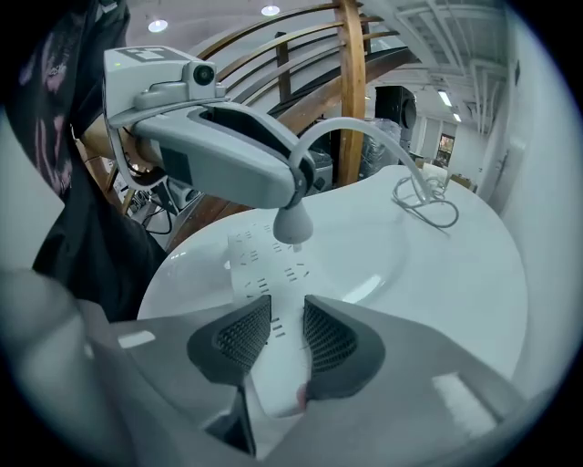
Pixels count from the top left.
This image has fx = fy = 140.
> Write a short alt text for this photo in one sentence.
A wide-angle view past a gripper's open jaws shows a white table, another robotic device with a camera on top, and wooden railings behind.
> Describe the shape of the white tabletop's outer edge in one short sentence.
The tabletop has a smoothly curved, rounded edge.
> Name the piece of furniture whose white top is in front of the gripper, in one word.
Table
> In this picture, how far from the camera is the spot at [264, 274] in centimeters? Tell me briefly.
The camera is 12.8 cm from the spot at [264, 274].
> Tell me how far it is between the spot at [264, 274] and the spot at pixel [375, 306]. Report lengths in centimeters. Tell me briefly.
About 12.2 cm.
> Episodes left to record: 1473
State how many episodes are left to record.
1473 episodes
